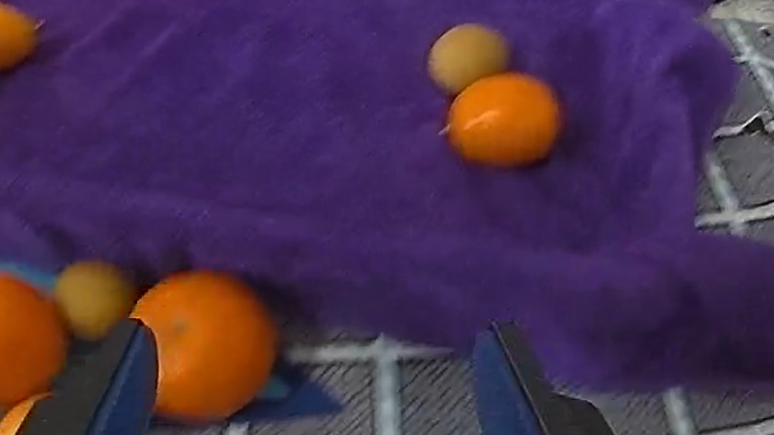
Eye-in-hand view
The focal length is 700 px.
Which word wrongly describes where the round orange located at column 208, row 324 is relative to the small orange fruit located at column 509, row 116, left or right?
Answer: Right.
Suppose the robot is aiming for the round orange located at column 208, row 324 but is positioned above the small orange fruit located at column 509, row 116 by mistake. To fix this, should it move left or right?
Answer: Left.
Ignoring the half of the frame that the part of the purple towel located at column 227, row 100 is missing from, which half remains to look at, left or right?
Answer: Left.
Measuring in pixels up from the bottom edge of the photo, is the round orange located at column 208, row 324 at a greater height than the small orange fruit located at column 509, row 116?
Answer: No.
